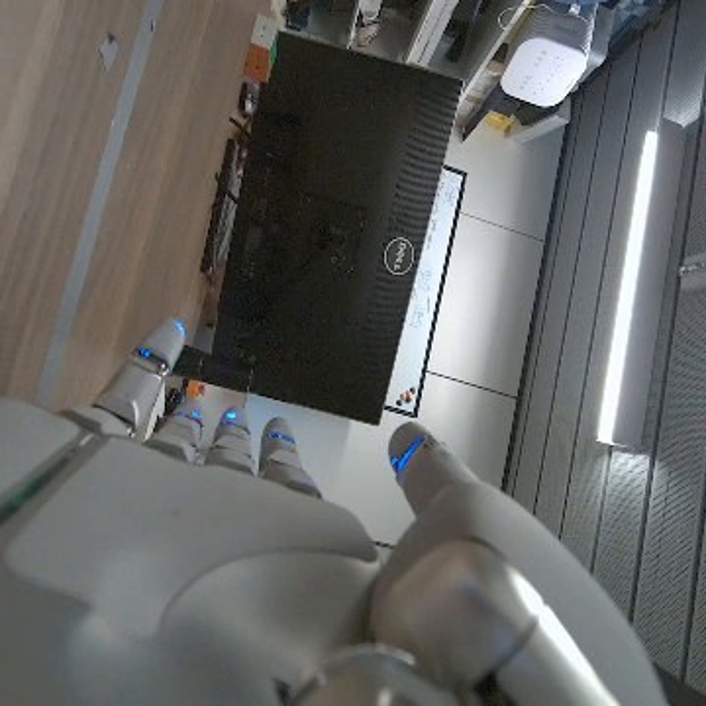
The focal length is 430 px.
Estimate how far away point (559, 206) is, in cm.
221.5
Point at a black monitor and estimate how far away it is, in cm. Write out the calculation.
Location: (340, 236)
Edges: (240, 206), (423, 252)
Size in pixels = √((423 − 240)² + (252 − 206)²) = 189 px
Physical size ≈ 35.0 cm
Depth = focal length × physical size / size in pixels = 430 × 35.0 / 189 = 79.6 cm
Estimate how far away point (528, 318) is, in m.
2.296
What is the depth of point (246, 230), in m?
0.799
